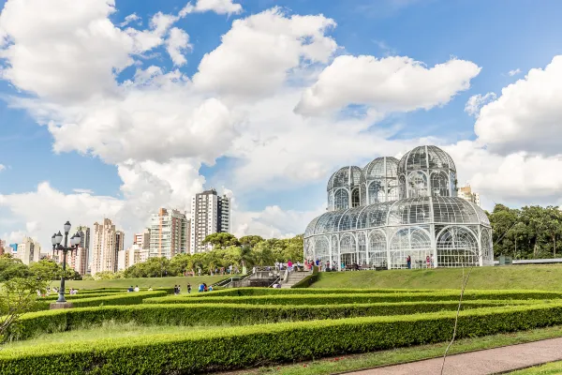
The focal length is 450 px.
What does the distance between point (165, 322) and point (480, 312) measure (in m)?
11.1

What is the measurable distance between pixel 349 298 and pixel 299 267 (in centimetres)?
2462

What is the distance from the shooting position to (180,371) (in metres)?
9.49

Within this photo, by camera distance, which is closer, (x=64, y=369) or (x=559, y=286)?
(x=64, y=369)

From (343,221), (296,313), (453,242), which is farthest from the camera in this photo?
(343,221)

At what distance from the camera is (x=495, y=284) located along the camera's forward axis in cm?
2609

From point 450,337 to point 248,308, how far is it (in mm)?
6738

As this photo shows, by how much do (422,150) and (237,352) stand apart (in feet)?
130

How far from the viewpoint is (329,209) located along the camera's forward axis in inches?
2154

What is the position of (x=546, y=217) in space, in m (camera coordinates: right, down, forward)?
(31.80, 3.65, 54.16)

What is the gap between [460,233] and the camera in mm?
38188

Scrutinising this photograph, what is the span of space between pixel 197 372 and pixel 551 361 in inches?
294

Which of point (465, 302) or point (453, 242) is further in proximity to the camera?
point (453, 242)

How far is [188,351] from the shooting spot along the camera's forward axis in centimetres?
950

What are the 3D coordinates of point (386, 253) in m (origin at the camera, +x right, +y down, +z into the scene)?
(9.45, 5.92, 40.56)

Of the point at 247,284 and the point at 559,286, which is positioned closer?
the point at 559,286

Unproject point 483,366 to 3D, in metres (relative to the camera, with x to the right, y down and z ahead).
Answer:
(4.12, 3.62, 9.18)

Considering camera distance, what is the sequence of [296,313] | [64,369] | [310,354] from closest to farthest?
[64,369], [310,354], [296,313]

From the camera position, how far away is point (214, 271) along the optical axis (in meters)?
68.4

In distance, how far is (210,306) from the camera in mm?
16672

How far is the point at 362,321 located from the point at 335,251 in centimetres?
3431

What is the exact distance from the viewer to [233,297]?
1970 cm

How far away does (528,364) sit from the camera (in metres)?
9.28
